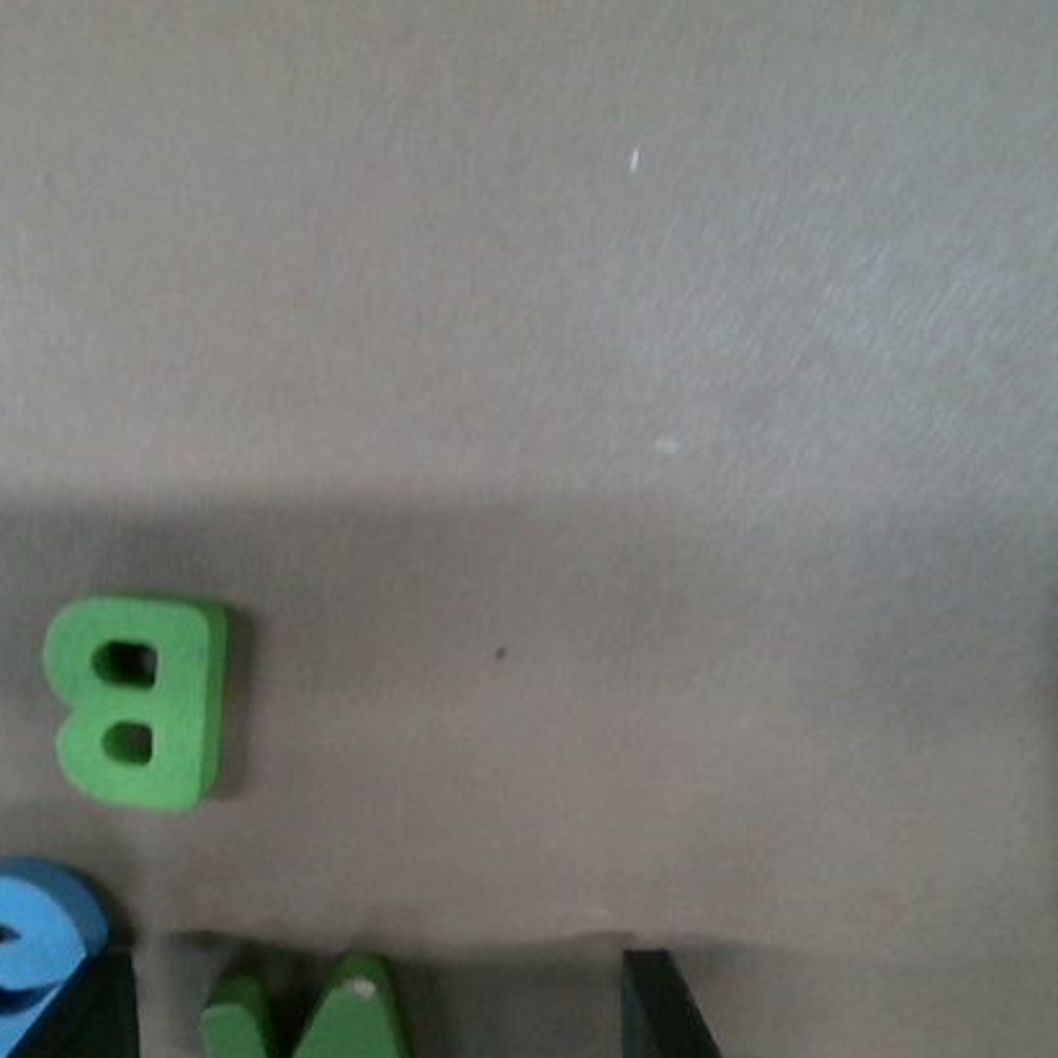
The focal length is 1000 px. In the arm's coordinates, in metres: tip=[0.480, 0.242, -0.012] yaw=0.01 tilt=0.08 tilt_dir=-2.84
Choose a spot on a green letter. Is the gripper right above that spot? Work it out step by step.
Green letter: pixel (353, 1043)
Where the gripper would land: (377, 984)
Error right in the image ≈ -0.002 m
Error up in the image ≈ -0.002 m
Image right, in the arm's axes = (cos(yaw), sin(yaw)) = (cos(0.01), sin(0.01)) = (1.000, 0.010)
Image up, in the arm's axes = (-sin(yaw), cos(yaw)) = (-0.010, 1.000)
Move = error right × image right + error up × image up = -0.002 × (1.000, 0.010) + (-0.002) × (-0.010, 1.000) = (-0.002, -0.002) m
New position = tip + move = (0.480, 0.242) + (-0.002, -0.002) = (0.478, 0.240) m
Length of the move = √((-0.002)² + (-0.002)²) = 0.003 m
Lined up (within 0.02 m)? 0.003 < 0.02, so yes
